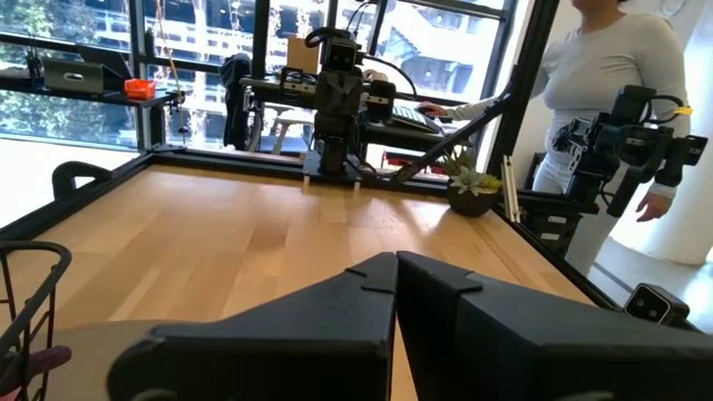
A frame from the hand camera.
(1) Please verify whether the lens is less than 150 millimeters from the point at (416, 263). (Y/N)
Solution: Y
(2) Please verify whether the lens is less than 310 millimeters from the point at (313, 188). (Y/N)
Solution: N
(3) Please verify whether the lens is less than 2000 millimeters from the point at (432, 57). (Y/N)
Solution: N
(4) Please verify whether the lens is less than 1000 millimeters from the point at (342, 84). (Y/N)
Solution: Y
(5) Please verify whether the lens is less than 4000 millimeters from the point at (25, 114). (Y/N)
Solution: Y
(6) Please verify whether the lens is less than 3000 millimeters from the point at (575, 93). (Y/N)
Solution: Y
